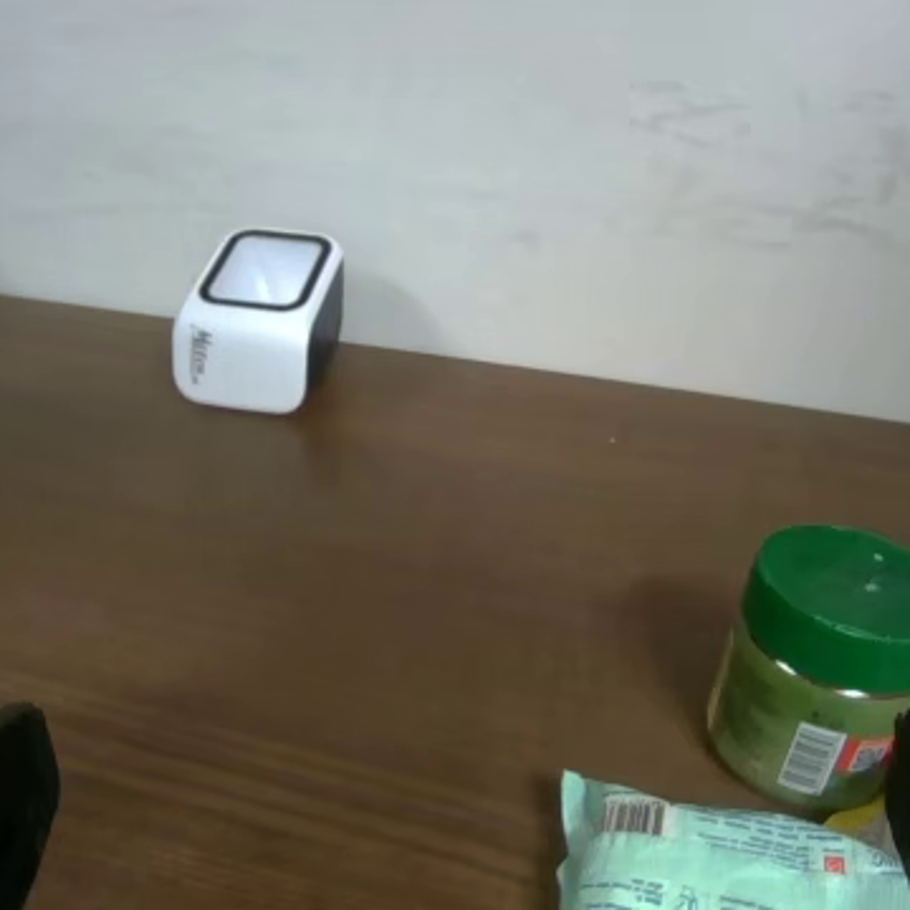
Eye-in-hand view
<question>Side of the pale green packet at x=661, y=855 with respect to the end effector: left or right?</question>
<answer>right</answer>
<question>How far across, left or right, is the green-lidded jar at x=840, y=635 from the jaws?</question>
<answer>11.8cm to the right</answer>
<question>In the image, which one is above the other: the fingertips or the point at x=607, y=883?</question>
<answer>the fingertips</answer>
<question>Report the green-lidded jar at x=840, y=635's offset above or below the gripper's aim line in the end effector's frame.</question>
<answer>8.7cm down</answer>
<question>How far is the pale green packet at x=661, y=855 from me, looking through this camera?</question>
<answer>23.1cm</answer>
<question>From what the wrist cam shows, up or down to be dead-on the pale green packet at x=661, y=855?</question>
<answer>down</answer>
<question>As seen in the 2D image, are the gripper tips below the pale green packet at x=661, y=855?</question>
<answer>no</answer>
